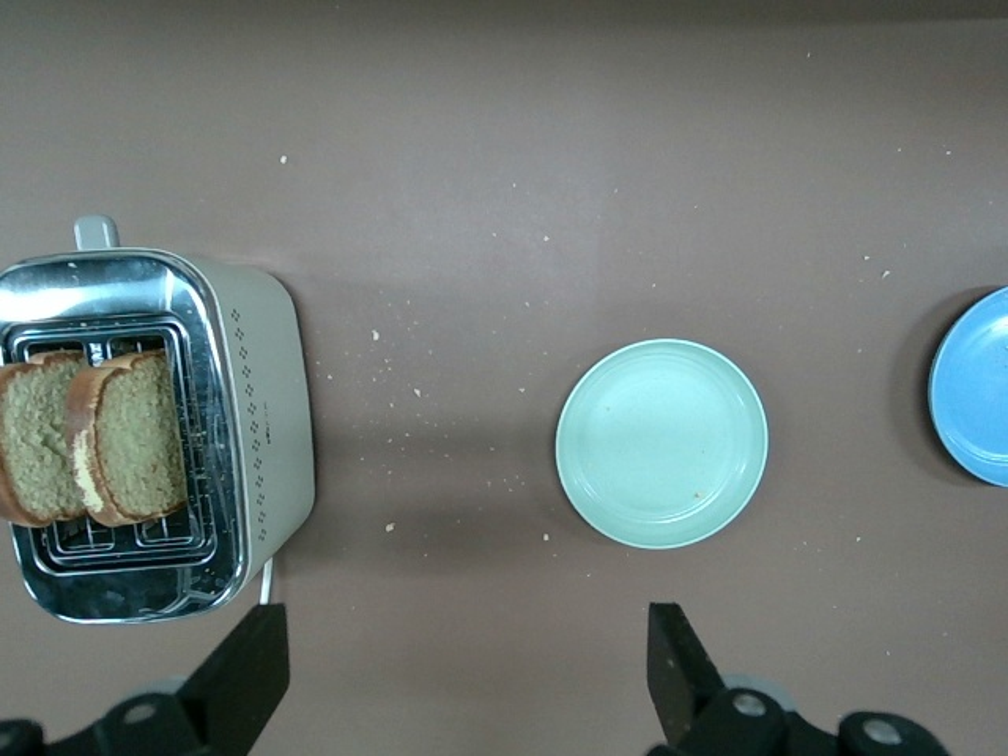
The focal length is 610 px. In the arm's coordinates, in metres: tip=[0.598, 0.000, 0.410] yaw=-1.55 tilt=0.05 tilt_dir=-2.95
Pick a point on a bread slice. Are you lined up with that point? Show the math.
Bread slice: pixel (123, 440)
Going straight down, the gripper lands at: (494, 389)
Gap right in the image ≈ -0.221 m
Gap up in the image ≈ 0.005 m (measured in the arm's xy plane; from this camera angle, the point appears below the landing spot)
Image right, in the arm's axes = (cos(yaw), sin(yaw)) = (cos(-1.55), sin(-1.55)) = (0.021, -1.000)
Image up, in the arm's axes = (-sin(yaw), cos(yaw)) = (1.000, 0.021)
Move = gap right × image right + gap up × image up = -0.221 × (0.021, -1.000) + 0.005 × (1.000, 0.021) = (0.000, 0.221) m
New position = tip + move = (0.598, 0.000) + (0.000, 0.221) = (0.598, 0.221) m
Length of the move = √(0.000² + 0.221²) = 0.221 m
Lined up (within 0.02 m)? 0.221 ≥ 0.02, so no
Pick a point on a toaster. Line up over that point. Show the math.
Toaster: pixel (106, 300)
Going straight down, the gripper lands at: (494, 389)
Gap right in the image ≈ -0.239 m
Gap up in the image ≈ 0.089 m
Image right, in the arm's axes = (cos(yaw), sin(yaw)) = (cos(-1.55), sin(-1.55)) = (0.021, -1.000)
Image up, in the arm's axes = (-sin(yaw), cos(yaw)) = (1.000, 0.021)
Move = gap right × image right + gap up × image up = -0.239 × (0.021, -1.000) + 0.089 × (1.000, 0.021) = (0.084, 0.241) m
New position = tip + move = (0.598, 0.000) + (0.084, 0.241) = (0.682, 0.241) m
Length of the move = √(0.084² + 0.241²) = 0.255 m
Lined up to begin with (within 0.02 m)? 0.255 ≥ 0.02, so no
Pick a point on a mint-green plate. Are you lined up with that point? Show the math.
Mint-green plate: pixel (663, 424)
Going straight down, the gripper lands at: (494, 389)
Gap right in the image ≈ 0.159 m
Gap up in the image ≈ -0.035 m
Image right, in the arm's axes = (cos(yaw), sin(yaw)) = (cos(-1.55), sin(-1.55)) = (0.021, -1.000)
Image up, in the arm's axes = (-sin(yaw), cos(yaw)) = (1.000, 0.021)
Move = gap right × image right + gap up × image up = 0.159 × (0.021, -1.000) + (-0.035) × (1.000, 0.021) = (-0.032, -0.160) m
New position = tip + move = (0.598, 0.000) + (-0.032, -0.160) = (0.566, -0.160) m
Length of the move = √((-0.032)² + (-0.160)²) = 0.163 m
Lined up (within 0.02 m)? 0.163 ≥ 0.02, so no
